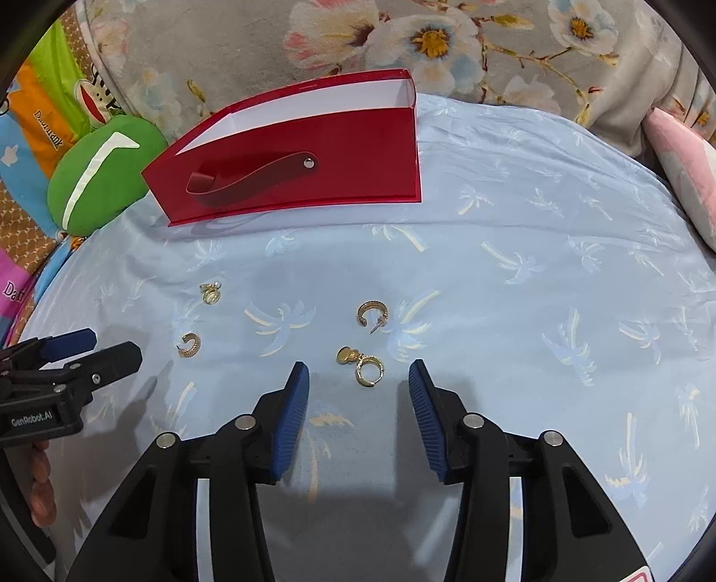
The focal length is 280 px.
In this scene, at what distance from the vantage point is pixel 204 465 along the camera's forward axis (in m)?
0.063

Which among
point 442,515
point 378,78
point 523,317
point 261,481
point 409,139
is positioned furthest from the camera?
point 378,78

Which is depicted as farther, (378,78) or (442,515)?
(378,78)

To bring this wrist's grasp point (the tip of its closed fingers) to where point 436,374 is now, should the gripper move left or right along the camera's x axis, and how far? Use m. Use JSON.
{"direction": "right", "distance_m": 0.038}

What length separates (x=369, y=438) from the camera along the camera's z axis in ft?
0.388

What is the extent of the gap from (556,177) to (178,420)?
0.456 meters

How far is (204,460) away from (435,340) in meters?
0.125

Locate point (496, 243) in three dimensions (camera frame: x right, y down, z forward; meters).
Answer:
(0.108, -0.045, 0.196)

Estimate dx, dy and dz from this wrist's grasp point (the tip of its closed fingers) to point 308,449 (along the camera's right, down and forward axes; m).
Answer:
(-0.026, 0.034, -0.012)

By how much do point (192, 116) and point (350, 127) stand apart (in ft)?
1.717

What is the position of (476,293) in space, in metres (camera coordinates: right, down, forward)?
(0.074, -0.005, 0.166)

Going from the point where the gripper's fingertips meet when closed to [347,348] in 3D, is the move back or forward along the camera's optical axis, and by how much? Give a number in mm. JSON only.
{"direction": "forward", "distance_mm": 22}

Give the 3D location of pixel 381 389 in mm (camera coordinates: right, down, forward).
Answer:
(11, 44, 134)

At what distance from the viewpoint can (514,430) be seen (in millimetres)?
108

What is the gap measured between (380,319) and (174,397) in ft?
0.463

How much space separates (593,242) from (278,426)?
0.282 metres

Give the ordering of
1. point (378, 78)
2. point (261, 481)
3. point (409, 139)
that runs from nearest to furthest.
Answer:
point (261, 481) → point (409, 139) → point (378, 78)

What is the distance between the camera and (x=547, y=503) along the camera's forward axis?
43 millimetres

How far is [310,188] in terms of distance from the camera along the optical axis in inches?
9.91

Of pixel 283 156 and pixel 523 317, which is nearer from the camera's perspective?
pixel 523 317

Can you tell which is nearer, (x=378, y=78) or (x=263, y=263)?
(x=263, y=263)

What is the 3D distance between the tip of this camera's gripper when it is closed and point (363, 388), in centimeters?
1.0

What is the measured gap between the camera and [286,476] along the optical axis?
10.8 centimetres

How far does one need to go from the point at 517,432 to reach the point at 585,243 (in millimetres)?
191

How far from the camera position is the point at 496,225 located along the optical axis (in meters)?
0.212

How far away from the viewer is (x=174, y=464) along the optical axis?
54 millimetres

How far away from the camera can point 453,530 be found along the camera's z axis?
0.083 meters
